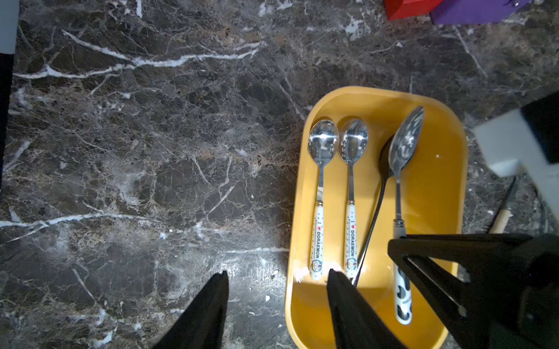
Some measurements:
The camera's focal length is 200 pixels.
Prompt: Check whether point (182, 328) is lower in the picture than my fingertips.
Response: Yes.

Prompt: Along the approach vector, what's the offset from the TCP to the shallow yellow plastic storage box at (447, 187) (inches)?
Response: 4.3 in ahead.

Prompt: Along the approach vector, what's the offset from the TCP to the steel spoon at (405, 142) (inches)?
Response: 4.8 in ahead.

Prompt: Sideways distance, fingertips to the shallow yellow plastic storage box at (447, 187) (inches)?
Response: Estimate: 7.0 in right.

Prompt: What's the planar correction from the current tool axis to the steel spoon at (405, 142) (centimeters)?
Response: It's 12.9 cm right and 2.4 cm up in the gripper's frame.

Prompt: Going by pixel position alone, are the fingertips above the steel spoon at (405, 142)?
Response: No.

